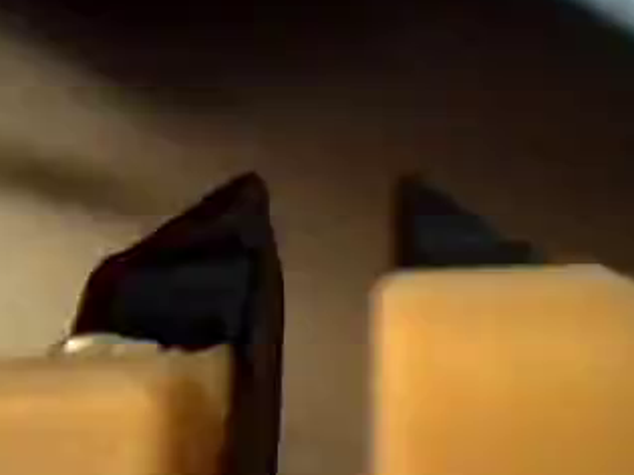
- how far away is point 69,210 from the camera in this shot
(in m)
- That's 0.195m.
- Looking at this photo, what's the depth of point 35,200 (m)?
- It's roughly 0.195m from the lens.
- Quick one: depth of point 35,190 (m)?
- Looks like 0.194m.
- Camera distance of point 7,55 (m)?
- Looks like 0.189m.
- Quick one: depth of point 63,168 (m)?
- I'd estimate 0.194m.
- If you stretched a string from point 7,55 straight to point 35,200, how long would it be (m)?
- I'd say 0.025m.
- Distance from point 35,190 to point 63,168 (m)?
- That's roughly 0.006m.
